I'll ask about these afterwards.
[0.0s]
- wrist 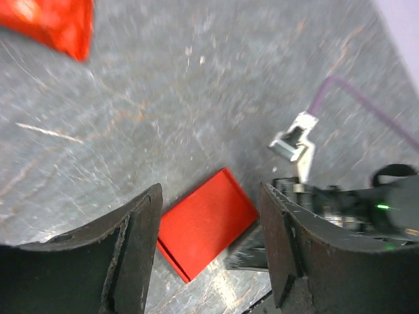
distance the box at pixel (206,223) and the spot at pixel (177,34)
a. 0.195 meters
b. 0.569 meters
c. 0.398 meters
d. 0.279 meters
d
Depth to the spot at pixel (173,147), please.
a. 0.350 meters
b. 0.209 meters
a
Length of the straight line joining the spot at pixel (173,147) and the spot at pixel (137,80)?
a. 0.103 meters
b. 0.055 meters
a
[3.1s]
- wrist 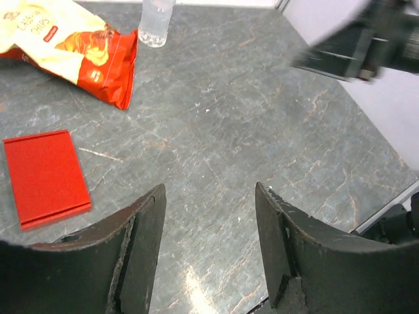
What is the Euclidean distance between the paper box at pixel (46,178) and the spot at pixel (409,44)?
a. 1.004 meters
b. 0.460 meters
b
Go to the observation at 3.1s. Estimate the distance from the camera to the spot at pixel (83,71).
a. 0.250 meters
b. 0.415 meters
b
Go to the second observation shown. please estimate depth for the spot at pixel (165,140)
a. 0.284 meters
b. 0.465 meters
b
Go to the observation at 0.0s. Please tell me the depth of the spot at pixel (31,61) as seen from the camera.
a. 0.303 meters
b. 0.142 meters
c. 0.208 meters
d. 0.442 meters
a
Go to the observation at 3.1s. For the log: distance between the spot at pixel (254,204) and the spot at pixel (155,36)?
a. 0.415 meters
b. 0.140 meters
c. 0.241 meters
a
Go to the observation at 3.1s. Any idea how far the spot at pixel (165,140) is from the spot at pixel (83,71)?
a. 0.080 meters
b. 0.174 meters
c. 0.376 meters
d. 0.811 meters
b
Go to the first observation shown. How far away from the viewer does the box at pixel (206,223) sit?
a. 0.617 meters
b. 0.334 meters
b
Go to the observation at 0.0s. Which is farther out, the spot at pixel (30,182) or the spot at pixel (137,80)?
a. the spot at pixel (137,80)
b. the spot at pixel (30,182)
a
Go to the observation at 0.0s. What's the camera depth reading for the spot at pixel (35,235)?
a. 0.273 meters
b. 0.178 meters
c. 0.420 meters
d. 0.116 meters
a
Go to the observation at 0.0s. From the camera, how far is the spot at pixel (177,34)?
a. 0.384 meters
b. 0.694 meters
a
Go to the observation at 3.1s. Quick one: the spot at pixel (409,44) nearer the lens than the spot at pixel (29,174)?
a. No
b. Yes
b
